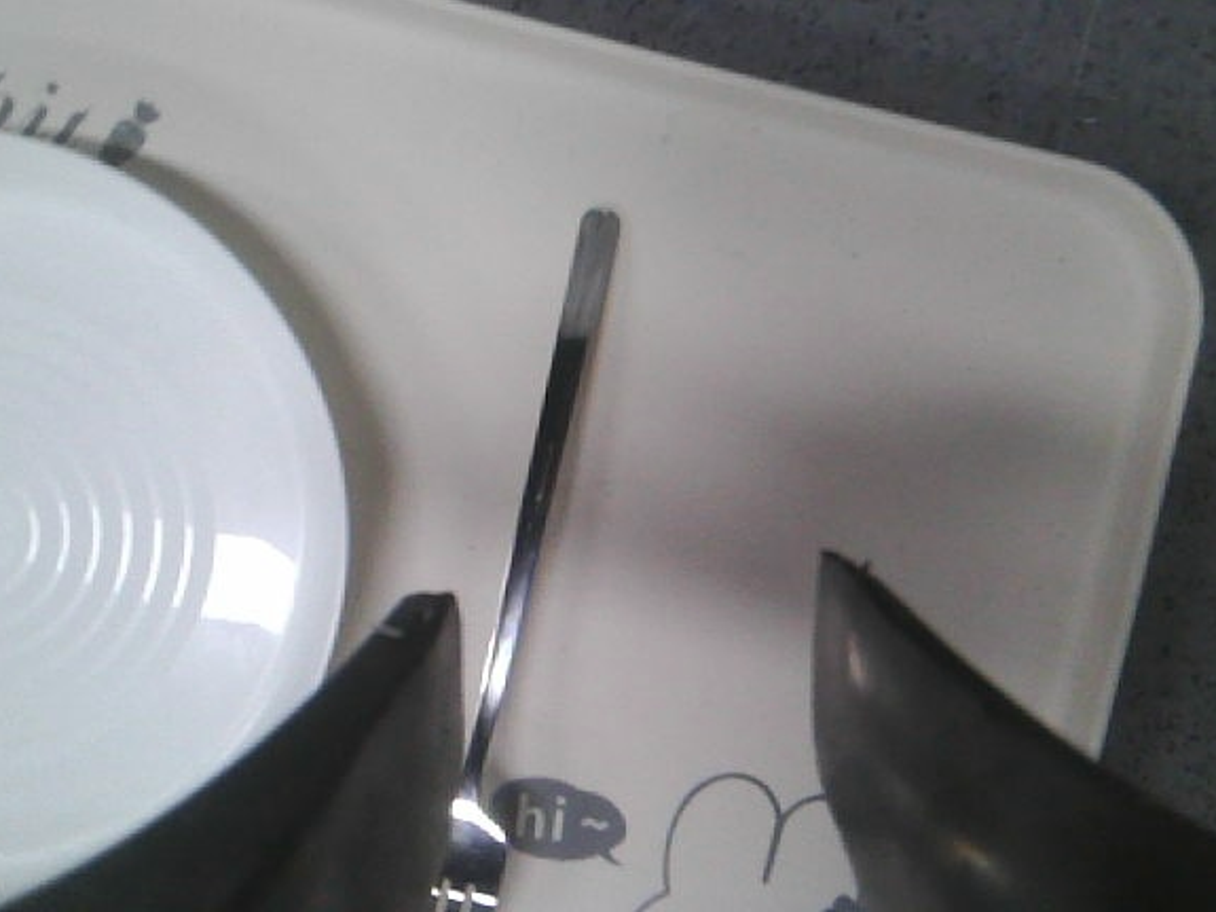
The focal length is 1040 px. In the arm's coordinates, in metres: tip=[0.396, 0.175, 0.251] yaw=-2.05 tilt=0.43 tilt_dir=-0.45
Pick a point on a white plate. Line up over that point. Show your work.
White plate: pixel (151, 494)
Going straight down, the gripper lands at: (656, 556)
Offset right in the image ≈ -0.115 m
Offset up in the image ≈ 0.017 m
Image right, in the arm's axes = (cos(yaw), sin(yaw)) = (cos(-2.05), sin(-2.05)) = (-0.461, -0.887)
Image up, in the arm's axes = (-sin(yaw), cos(yaw)) = (0.887, -0.461)
Move = offset right * image right + offset up * image up = -0.115 * (-0.461, -0.887) + 0.017 * (0.887, -0.461) = (0.068, 0.094) m
Target = tip + move = (0.396, 0.175) + (0.068, 0.094) = (0.464, 0.269) m
Distance to move = sqrt(0.068^2 + 0.094^2) = 0.116 m
Lined up to begin with (within 0.02 m)? 0.116 >= 0.02, so no
